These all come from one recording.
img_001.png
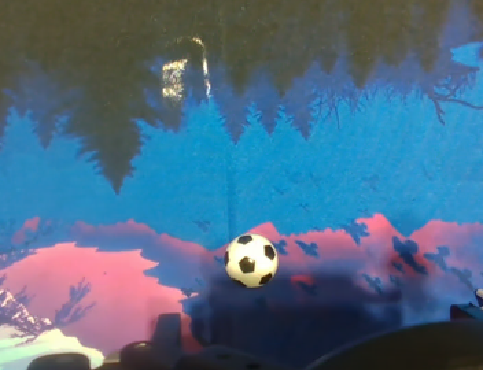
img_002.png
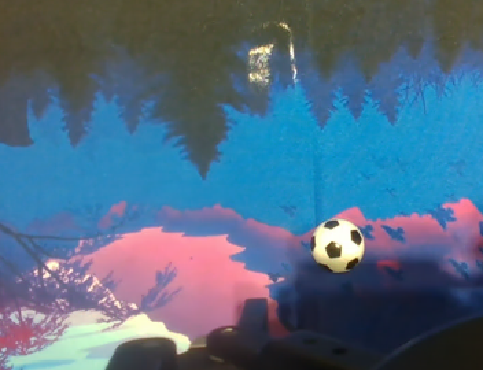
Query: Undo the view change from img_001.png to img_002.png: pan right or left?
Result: Right
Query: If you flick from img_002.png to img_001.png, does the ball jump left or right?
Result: Left
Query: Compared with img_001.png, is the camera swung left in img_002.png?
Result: Yes
